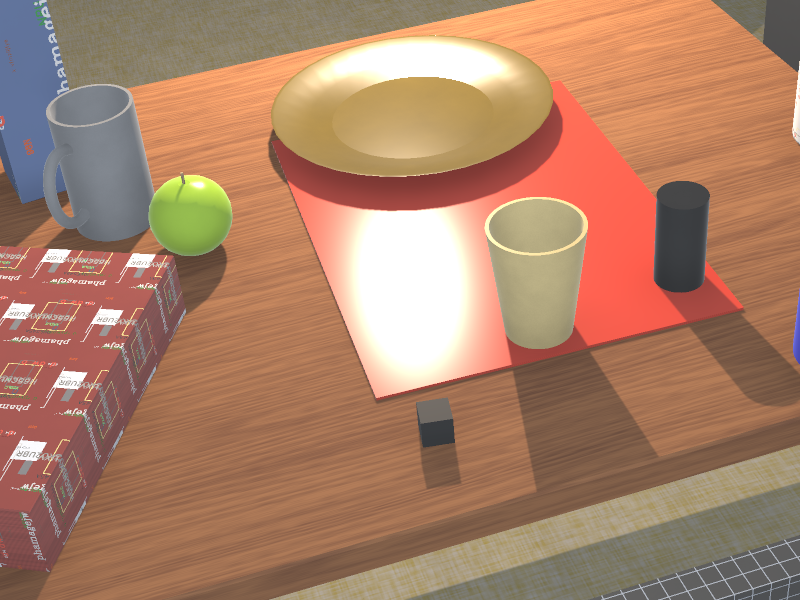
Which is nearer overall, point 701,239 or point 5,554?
point 5,554

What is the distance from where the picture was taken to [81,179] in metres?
1.142

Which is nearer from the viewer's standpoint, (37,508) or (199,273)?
(37,508)

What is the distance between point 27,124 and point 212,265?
0.220 metres

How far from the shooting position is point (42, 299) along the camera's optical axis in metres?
1.022

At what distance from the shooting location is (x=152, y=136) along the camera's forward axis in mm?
1315

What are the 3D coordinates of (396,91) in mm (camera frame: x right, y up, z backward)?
(-3, 203, -1333)

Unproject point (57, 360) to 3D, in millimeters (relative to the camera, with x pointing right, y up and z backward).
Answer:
(-240, -42, -963)

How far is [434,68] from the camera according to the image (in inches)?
53.41

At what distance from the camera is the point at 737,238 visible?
110.7cm

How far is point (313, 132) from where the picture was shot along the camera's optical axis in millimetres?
1271

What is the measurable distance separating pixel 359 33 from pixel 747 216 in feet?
5.789

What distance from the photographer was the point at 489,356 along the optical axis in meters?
1.011

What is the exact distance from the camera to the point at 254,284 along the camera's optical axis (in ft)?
3.644

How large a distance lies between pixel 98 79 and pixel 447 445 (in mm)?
1963

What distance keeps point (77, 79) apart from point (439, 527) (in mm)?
2043

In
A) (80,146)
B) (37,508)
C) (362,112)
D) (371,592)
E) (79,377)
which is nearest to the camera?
(37,508)

